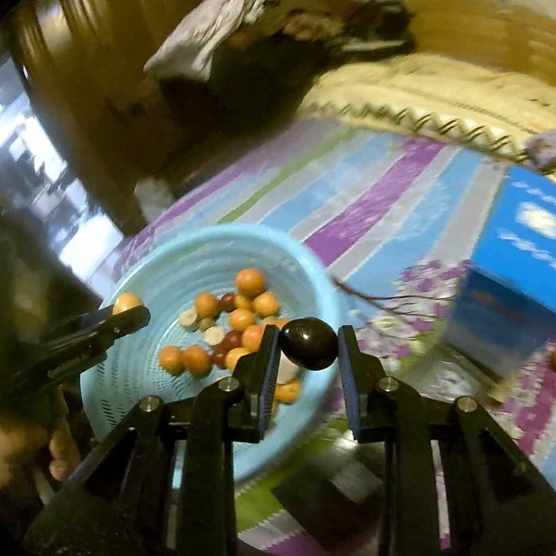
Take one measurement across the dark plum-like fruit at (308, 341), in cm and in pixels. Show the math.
Physical span ≈ 2.5 cm
Opposite edges: (303, 317), (314, 371)
Apparent span = √((314 - 303)² + (371 - 317)²) = 55 px
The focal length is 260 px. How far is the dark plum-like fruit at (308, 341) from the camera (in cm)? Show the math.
Depth = focal length · physical span / apparent span = 260 · 2.5 / 55 = 11.8 cm
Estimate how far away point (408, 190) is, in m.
0.474
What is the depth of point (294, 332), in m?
0.114
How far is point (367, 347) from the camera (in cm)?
30.2
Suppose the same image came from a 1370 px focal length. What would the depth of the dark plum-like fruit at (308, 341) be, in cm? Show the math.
Depth = focal length · physical span / apparent span = 1370 · 2.5 / 55 = 62.3 cm
